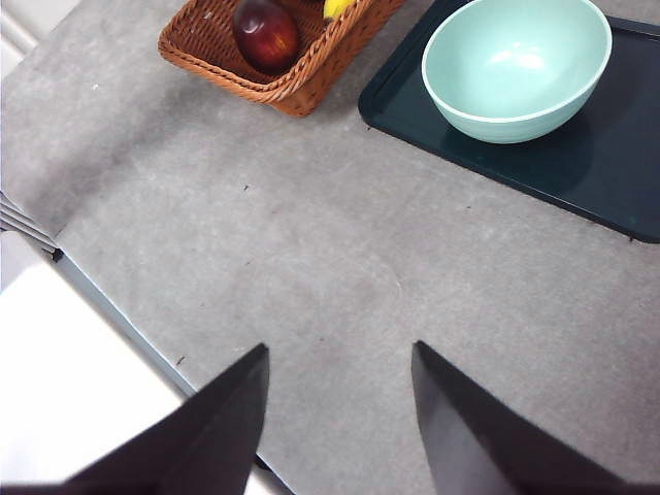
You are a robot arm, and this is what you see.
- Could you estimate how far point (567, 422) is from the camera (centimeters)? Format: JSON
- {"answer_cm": 26}
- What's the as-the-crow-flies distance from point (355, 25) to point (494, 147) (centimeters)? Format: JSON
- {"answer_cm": 16}
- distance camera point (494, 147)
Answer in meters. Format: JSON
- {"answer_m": 0.35}
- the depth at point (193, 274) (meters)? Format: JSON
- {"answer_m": 0.40}
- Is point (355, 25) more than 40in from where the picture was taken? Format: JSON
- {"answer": false}
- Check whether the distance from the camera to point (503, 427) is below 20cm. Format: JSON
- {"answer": true}
